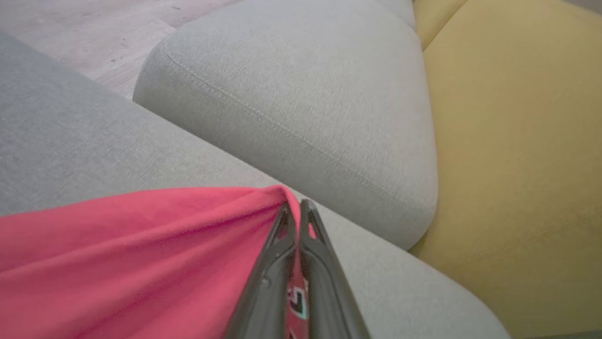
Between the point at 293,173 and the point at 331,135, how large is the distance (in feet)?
0.271

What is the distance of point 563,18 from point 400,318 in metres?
0.708

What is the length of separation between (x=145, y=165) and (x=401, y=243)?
0.409 m

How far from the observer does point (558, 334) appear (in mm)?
413

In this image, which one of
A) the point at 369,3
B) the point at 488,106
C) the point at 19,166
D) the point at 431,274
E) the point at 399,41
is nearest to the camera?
the point at 19,166

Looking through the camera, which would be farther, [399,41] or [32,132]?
[399,41]

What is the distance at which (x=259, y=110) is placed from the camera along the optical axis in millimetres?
370

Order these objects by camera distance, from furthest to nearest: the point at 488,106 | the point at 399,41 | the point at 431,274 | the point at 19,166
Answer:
the point at 399,41 > the point at 488,106 > the point at 431,274 > the point at 19,166

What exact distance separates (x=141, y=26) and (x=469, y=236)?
1.178 m

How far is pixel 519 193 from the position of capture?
35.7 cm

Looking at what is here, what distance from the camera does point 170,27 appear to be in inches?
38.12

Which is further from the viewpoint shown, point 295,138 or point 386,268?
point 295,138

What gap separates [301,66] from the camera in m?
0.440

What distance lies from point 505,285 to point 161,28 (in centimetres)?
125.3

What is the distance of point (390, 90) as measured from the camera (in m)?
0.565

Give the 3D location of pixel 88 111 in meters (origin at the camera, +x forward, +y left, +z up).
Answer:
(0.207, 0.184, 0.050)

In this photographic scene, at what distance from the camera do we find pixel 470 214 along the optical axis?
0.411 m

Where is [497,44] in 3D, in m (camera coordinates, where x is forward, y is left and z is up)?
(0.635, -0.494, 0.314)

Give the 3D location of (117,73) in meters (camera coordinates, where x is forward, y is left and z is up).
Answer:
(0.726, 0.544, 0.286)

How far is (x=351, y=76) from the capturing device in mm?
502

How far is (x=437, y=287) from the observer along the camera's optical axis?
0.273 m

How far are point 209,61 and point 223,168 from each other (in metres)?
0.213

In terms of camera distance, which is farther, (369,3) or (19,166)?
(369,3)
